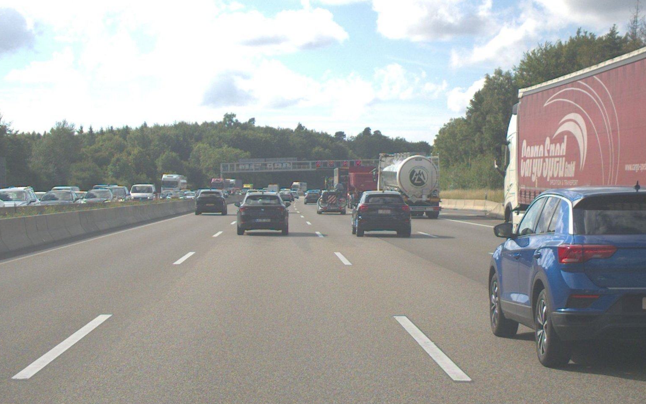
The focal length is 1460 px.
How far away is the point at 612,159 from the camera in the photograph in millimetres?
28534

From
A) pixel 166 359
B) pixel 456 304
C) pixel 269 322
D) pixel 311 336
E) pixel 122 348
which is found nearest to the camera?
pixel 166 359

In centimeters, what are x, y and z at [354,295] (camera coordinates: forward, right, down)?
(2098, 45, 133)

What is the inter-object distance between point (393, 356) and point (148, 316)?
4.77 m

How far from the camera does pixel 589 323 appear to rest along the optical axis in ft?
36.6

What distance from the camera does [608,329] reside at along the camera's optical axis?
10.5m

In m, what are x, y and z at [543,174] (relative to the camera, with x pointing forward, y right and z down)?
(35.80, 5.39, -0.66)

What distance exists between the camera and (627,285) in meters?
10.6

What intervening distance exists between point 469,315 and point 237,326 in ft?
10.2

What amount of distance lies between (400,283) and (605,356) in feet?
41.6

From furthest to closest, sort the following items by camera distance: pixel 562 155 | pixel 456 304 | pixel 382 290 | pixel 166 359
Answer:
1. pixel 562 155
2. pixel 382 290
3. pixel 456 304
4. pixel 166 359

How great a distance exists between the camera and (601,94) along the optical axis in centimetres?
2941

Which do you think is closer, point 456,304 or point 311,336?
point 311,336

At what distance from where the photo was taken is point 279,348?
13826 mm

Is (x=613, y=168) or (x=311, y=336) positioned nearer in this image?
(x=311, y=336)

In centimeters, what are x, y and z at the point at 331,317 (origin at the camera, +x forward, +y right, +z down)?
(1727, 10, 136)

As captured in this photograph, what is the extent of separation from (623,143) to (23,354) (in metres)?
16.9

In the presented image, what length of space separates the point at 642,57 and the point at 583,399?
16.3m

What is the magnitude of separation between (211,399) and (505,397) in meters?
2.15

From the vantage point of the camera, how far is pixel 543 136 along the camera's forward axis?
1411 inches

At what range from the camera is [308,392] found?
11.0 metres

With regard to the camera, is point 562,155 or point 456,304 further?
point 562,155

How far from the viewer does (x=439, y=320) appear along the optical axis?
17.0m
